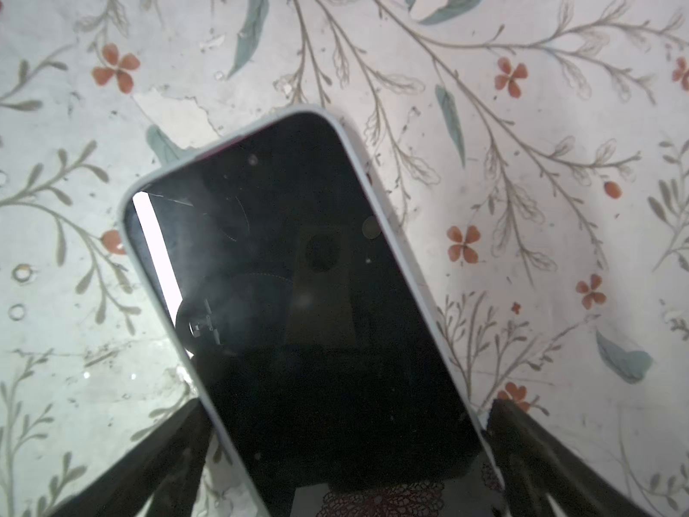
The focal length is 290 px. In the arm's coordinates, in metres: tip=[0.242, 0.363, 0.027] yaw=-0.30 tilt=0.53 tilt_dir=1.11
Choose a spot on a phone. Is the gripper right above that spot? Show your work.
Phone: pixel (264, 248)
Going straight down, the gripper lands at: (348, 411)
Offset right in the image ≈ -0.027 m
Offset up in the image ≈ 0.051 m
Image right, in the arm's axes = (cos(yaw), sin(yaw)) = (cos(-0.30), sin(-0.30)) = (0.955, -0.296)
Image up, in the arm's axes = (-sin(yaw), cos(yaw)) = (0.296, 0.955)
Move = offset right * image right + offset up * image up = -0.027 * (0.955, -0.296) + 0.051 * (0.296, 0.955) = (-0.011, 0.057) m
New position = tip + move = (0.242, 0.363) + (-0.011, 0.057) = (0.231, 0.420) m
Length of the move = sqrt((-0.011)^2 + 0.057^2) = 0.058 m
Lined up (within 0.02 m)? 0.058 >= 0.02, so no
